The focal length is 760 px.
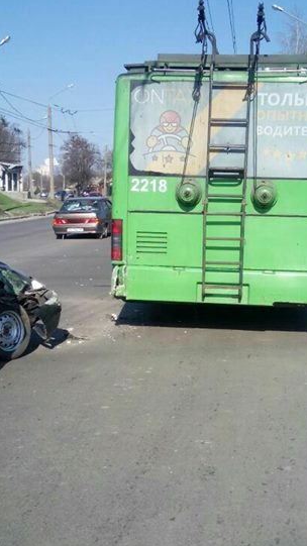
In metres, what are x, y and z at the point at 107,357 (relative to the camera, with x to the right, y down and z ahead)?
(-0.50, 0.93, 8.34)

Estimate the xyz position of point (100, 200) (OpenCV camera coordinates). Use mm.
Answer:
(-1948, -2675, 28330)

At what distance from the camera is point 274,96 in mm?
8540

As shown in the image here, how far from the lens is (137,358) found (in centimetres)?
825

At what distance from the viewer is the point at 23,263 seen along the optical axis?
17992 millimetres

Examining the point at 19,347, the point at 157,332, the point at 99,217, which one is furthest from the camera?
the point at 99,217

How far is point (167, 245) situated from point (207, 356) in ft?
4.83

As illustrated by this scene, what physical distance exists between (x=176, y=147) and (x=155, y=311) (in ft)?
10.4

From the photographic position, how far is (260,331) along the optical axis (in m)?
9.79

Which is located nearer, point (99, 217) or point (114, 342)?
point (114, 342)

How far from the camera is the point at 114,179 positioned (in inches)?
358

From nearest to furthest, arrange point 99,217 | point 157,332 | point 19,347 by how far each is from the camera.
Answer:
point 19,347 < point 157,332 < point 99,217

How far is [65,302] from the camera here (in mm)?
12338

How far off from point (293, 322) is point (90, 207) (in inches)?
698

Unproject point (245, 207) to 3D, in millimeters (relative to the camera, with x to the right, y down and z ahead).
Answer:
(1055, -749, 8729)

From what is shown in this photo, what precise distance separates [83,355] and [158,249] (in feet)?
5.10

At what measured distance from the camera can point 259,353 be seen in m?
8.46

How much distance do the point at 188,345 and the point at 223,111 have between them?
106 inches

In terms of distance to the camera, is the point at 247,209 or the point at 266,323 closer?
the point at 247,209

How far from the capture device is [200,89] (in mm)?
8643

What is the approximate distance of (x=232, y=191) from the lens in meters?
8.75

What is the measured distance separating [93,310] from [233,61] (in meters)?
4.53
